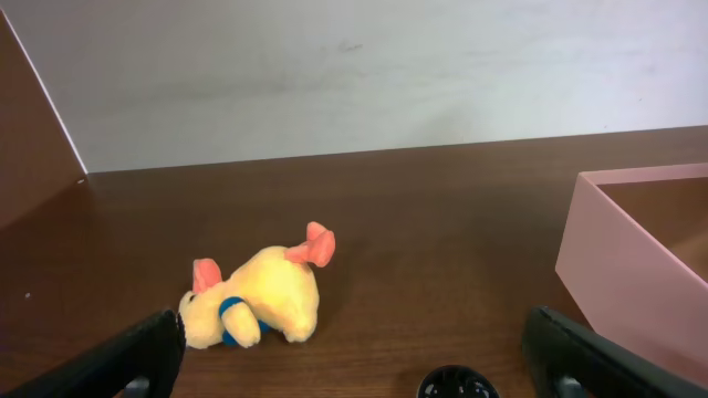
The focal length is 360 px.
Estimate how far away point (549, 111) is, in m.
0.58
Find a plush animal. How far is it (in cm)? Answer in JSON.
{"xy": [267, 299], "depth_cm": 28.3}
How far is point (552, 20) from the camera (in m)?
0.51
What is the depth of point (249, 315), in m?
0.28
